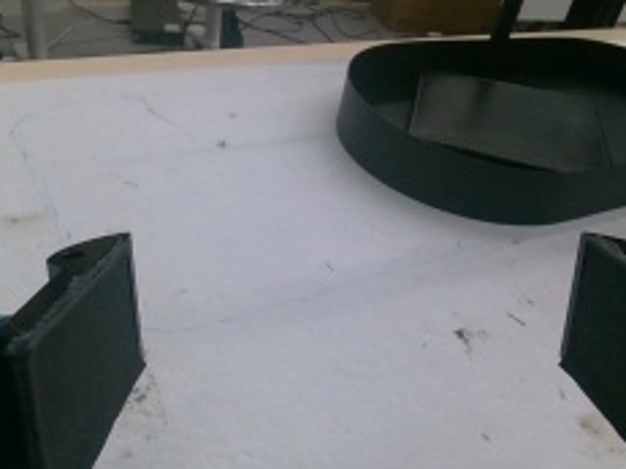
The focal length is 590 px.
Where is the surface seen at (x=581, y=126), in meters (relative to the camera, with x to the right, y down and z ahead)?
(0.159, -0.064, 0.354)

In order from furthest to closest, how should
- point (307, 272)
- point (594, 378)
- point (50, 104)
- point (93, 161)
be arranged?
point (50, 104) > point (93, 161) > point (307, 272) > point (594, 378)

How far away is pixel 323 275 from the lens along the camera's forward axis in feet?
0.762

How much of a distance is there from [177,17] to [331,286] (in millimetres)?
2157

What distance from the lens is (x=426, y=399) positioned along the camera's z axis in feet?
0.623

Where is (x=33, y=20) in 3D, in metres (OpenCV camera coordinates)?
(-0.744, -0.569, 1.572)

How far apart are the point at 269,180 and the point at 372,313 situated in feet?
0.309

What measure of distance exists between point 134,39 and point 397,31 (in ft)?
3.896

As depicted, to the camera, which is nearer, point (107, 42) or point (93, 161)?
point (93, 161)

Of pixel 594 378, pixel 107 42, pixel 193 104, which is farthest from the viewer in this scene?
pixel 107 42

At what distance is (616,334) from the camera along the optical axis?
0.092m

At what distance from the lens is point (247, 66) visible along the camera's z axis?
15.36 inches

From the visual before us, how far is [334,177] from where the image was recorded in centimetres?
29.4

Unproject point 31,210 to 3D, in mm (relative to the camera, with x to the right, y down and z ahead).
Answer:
(-114, -10, 235)

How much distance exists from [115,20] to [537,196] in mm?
2220

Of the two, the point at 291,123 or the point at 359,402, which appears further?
the point at 291,123

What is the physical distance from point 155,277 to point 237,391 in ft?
0.193

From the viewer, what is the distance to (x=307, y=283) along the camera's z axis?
227mm

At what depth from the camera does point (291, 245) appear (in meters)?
0.244

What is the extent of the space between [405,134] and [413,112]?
77 millimetres

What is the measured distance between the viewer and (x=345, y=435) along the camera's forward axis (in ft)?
0.571

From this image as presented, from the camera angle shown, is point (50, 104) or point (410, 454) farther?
point (50, 104)

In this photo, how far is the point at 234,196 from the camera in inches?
10.49
